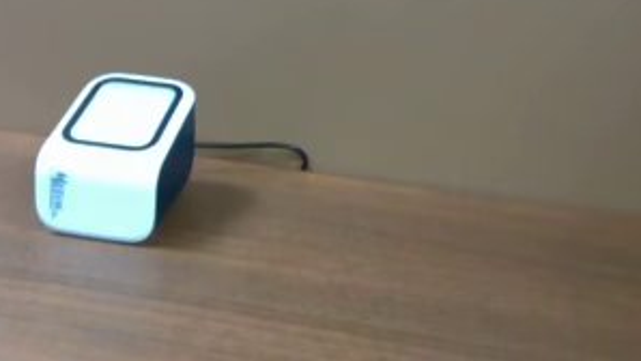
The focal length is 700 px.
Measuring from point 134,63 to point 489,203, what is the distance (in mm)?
339

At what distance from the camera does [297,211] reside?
569 mm

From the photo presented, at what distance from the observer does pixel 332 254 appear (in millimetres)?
510

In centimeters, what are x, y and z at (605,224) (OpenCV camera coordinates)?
(24.3, 3.8, 57.8)

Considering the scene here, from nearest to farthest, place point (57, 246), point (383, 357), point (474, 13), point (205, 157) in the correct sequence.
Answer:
1. point (383, 357)
2. point (57, 246)
3. point (474, 13)
4. point (205, 157)

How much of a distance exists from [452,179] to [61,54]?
0.371m

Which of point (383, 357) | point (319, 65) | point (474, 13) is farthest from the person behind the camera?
point (319, 65)

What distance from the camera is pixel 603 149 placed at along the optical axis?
58.8 centimetres

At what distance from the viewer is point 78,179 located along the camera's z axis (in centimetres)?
49.3

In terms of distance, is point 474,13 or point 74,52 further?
point 74,52

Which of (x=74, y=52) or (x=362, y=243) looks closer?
(x=362, y=243)

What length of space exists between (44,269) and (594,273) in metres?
0.387

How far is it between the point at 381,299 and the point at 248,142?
0.812 feet

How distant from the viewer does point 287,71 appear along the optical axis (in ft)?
2.013

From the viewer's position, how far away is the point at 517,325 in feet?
1.439

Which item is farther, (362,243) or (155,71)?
(155,71)

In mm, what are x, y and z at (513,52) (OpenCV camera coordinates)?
(160, -105, 570)

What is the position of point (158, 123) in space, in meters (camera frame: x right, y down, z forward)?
(-0.118, -0.041, 0.522)

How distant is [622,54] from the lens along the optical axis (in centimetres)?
55.3

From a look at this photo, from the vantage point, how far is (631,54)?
0.552m

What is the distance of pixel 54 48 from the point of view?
64.6 cm

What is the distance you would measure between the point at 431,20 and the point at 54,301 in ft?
1.161

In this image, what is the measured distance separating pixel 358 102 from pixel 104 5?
235 mm
